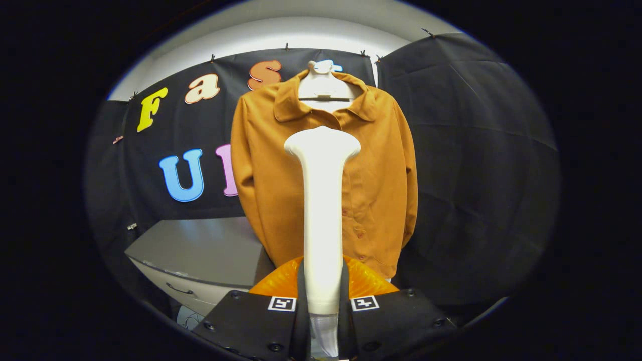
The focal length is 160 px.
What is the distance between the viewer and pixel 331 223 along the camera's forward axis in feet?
0.40

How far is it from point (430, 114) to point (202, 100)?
1.23 m

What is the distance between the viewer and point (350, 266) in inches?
4.33

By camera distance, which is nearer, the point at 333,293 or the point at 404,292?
the point at 404,292

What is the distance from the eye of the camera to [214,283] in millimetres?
200

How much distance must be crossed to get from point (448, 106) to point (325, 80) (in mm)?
590

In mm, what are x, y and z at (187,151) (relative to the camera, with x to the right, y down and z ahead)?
(-759, -231, 659)

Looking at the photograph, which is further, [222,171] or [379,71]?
[379,71]

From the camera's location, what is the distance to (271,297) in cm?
6.6

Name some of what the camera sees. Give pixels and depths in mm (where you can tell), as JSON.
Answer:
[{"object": "white garment steamer", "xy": [321, 200], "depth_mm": 129}, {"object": "grey cabinet", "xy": [200, 251], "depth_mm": 287}, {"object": "white hanger", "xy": [324, 90]}, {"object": "mustard-brown buttoned shirt", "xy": [381, 170], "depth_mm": 364}]

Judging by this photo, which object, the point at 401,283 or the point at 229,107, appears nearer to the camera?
the point at 229,107

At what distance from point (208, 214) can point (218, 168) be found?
0.32 m

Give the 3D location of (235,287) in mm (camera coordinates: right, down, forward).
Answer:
(-155, 201, 204)

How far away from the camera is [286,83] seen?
28.7 cm

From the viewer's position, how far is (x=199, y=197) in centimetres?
74.4

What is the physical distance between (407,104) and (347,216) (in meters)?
0.85

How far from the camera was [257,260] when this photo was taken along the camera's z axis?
0.908ft

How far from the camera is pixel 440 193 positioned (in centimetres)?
62.1
